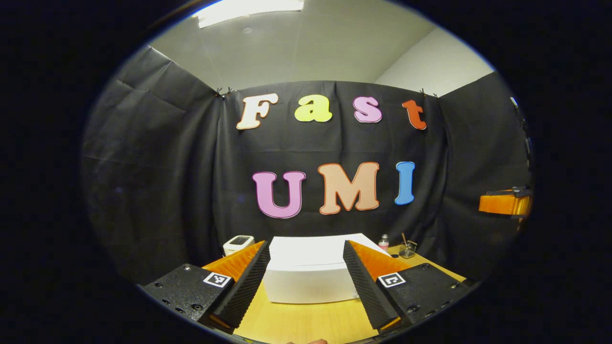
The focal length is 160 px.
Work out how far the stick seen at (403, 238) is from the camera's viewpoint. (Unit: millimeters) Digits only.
667
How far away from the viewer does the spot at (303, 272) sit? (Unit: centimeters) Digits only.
34.2
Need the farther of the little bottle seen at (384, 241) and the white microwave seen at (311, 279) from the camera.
little bottle
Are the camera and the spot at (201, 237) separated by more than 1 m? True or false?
false
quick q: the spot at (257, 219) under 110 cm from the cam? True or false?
true
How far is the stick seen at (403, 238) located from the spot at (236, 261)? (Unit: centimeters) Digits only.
90.5
